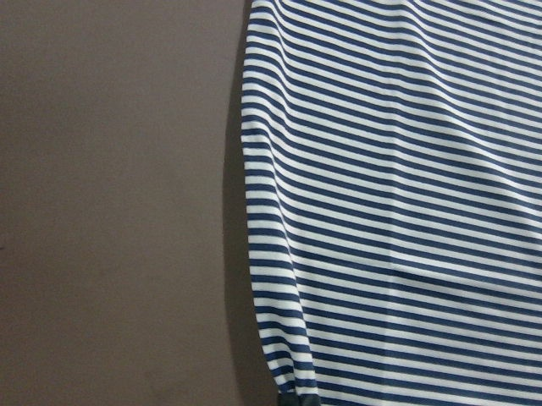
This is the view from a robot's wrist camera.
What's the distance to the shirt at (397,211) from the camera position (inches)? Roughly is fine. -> 8 in
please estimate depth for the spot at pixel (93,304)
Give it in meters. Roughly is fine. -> 0.17 m
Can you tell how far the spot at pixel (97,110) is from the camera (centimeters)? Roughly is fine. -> 18 cm
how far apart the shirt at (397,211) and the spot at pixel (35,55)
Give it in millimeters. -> 188 mm
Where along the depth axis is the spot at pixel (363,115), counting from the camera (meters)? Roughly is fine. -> 0.21 m
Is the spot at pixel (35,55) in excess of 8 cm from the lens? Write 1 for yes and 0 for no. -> 1
